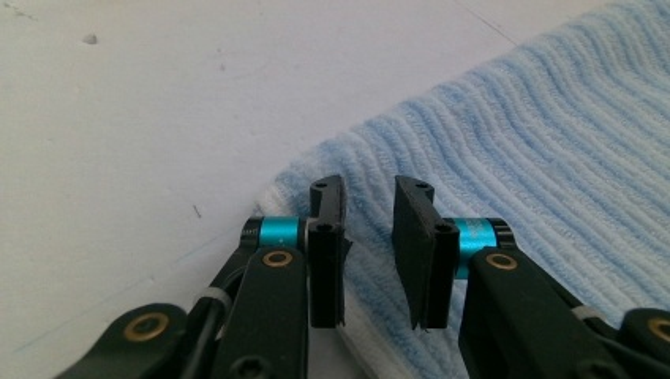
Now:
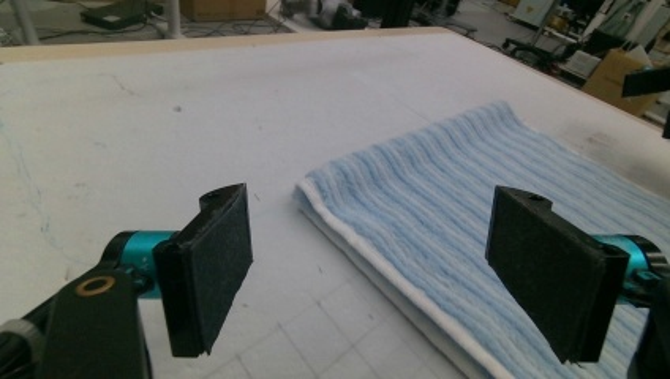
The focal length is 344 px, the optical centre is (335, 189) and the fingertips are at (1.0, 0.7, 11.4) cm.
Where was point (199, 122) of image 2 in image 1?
[124, 62]
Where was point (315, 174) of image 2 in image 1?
[292, 176]
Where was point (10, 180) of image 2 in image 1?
out of view
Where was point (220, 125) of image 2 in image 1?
[157, 67]
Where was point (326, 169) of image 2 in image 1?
[314, 163]
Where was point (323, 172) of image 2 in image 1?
[307, 171]
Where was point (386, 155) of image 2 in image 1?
[429, 122]
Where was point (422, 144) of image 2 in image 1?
[498, 93]
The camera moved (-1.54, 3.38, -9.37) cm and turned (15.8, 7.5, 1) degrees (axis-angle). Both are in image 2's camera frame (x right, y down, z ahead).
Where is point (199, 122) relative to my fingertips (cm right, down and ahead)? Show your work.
In image 1: (124, 62)
Lens distortion: small
Corrected for the turn = (124, 62) rotated by (-15.8, -7.5, -1) degrees = (71, 160)
Parallax in x = 71 - 199 = -128 px
Pixels from centre = 71 - 335 = -264 px
Depth = (focal length * move right - pixels from centre * move ahead) / parallax = (344 * (-1.54) - (-264) * (-9.37)) / (-128) = (-529.76 - 2473.68) / (-128) = -3003.44 / (-128) = 23.5 cm
Right of the camera = (x - centre x) * depth / focal length = (199 - 335) * 23.5 / 344 = -9.3 cm
Down from the camera = (y - centre y) * depth / focal length = (122 - 189) * 23.5 / 344 = -4.6 cm
From the fingertips = (right, down, depth) - fingertips = (-9.3, -4.6, 23.5) - (1.0, 0.7, 11.4) = (-10.3, -5.3, 12.1) cm
Between the fingers? no
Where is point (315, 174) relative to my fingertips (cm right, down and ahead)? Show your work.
In image 1: (292, 176)
Lens distortion: small
Corrected for the turn = (292, 176) rotated by (-15.8, -7.5, -1) degrees = (244, 275)
Parallax in y = 275 - 174 = 101 px
Pixels from centre = 275 - 189 = 86 px
Depth = (focal length * move down - pixels from centre * move ahead) / parallax = (344 * 3.38 - 86 * (-9.37)) / 101 = (1162.72 - (-805.82)) / 101 = 1968.54 / 101 = 19.5 cm
Right of the camera = (x - centre x) * depth / focal length = (315 - 335) * 19.5 / 344 = -1.1 cm
Down from the camera = (y - centre y) * depth / focal length = (174 - 189) * 19.5 / 344 = -0.9 cm
From the fingertips = (right, down, depth) - fingertips = (-1.1, -0.9, 19.5) - (1.0, 0.7, 11.4) = (-2.1, -1.6, 8.1) cm
Between the fingers? no
